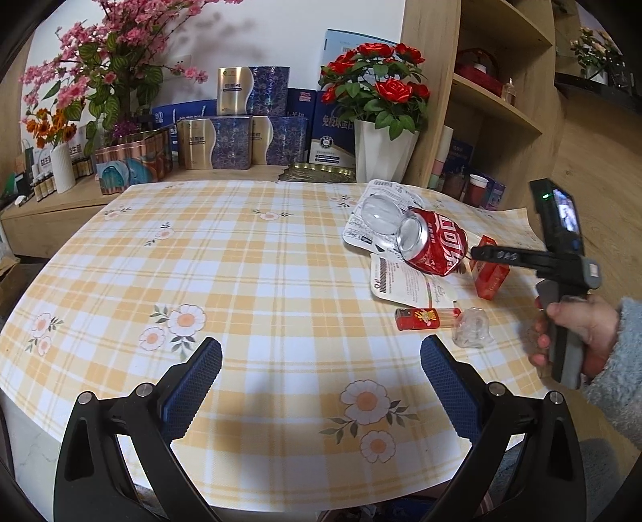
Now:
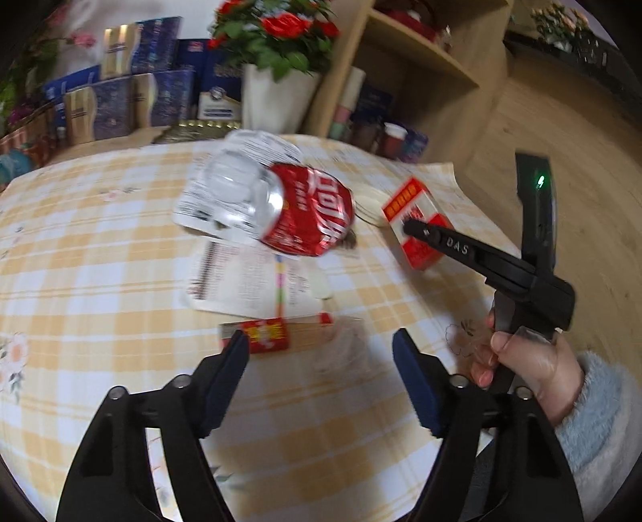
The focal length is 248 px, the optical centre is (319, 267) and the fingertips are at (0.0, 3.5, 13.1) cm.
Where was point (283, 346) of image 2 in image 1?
[436, 324]
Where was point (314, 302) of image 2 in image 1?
[449, 302]
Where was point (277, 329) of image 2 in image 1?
[432, 314]
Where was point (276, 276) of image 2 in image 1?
[425, 283]
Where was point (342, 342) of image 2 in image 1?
[470, 325]
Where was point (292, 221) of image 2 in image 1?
[430, 249]
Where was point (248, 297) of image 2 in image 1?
[411, 294]
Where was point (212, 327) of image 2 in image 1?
[387, 312]
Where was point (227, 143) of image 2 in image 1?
[369, 189]
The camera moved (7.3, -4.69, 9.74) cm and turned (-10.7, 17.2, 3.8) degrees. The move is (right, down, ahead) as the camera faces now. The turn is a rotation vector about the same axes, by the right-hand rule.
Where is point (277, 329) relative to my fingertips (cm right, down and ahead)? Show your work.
In image 1: (432, 314)
Lens distortion: too large to triangulate
Depth by eye ≈ 16.7 cm
Right of the camera = (x - centre x) * depth / focal length = (277 - 319) * 16.7 / 248 = -2.8 cm
Down from the camera = (y - centre y) * depth / focal length = (329 - 267) * 16.7 / 248 = 4.2 cm
From the fingertips = (right, down, depth) - fingertips = (-2.8, 4.2, 16.7) - (0.0, 3.5, 13.1) = (-2.8, 0.7, 3.6) cm
Between the fingers? no
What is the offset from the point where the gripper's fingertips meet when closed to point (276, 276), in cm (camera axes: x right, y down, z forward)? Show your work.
In image 1: (425, 283)
Lens distortion: too large to triangulate
Depth by eye ≈ 19.9 cm
Right of the camera = (x - centre x) * depth / focal length = (276 - 319) * 19.9 / 248 = -3.5 cm
Down from the camera = (y - centre y) * depth / focal length = (276 - 267) * 19.9 / 248 = 0.7 cm
From the fingertips = (right, down, depth) - fingertips = (-3.5, 0.7, 19.9) - (0.0, 3.5, 13.1) = (-3.5, -2.8, 6.8) cm
Between the fingers? no
